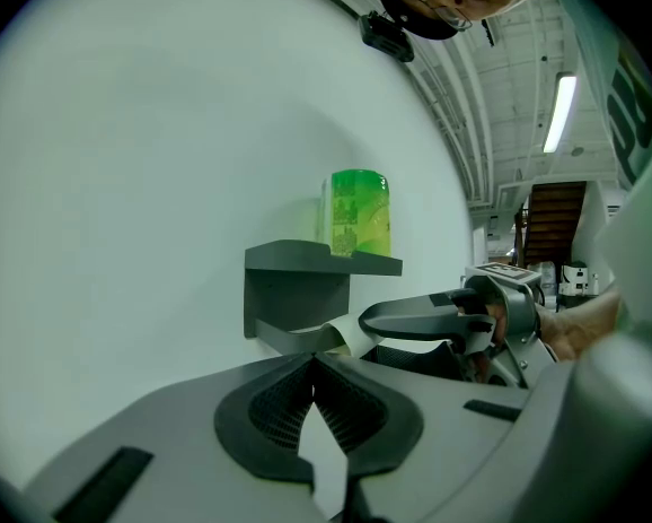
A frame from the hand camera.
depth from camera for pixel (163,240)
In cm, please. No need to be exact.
~12 cm.

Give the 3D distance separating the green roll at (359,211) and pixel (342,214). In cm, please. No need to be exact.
~2 cm.

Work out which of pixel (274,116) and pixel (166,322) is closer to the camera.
Pixel (166,322).

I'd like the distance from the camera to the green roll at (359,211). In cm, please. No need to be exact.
~18 cm.

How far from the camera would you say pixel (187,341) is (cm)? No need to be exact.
~13 cm.

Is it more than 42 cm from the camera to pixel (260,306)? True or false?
False.

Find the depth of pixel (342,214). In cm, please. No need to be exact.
~18 cm.

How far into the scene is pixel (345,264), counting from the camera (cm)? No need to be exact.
~14 cm.

